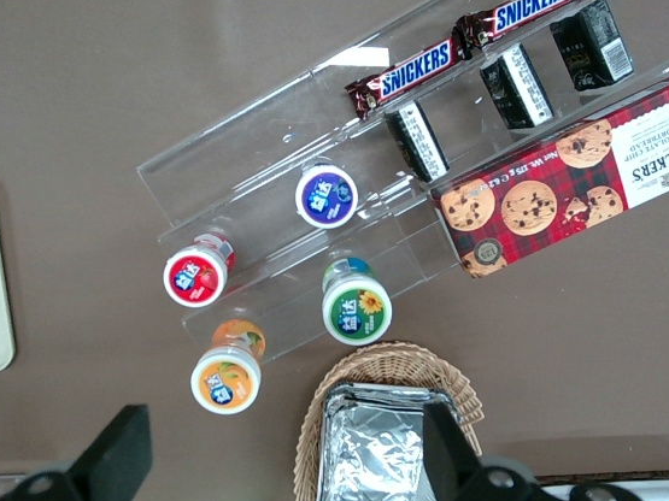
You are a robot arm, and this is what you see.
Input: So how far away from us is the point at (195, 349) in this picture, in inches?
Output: approx. 24.4 in
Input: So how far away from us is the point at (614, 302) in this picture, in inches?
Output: approx. 24.8 in
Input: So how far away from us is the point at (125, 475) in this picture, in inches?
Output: approx. 4.9 in
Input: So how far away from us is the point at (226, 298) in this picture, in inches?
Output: approx. 22.2 in
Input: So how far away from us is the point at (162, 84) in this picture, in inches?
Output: approx. 21.5 in
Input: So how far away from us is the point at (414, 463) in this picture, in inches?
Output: approx. 23.5 in
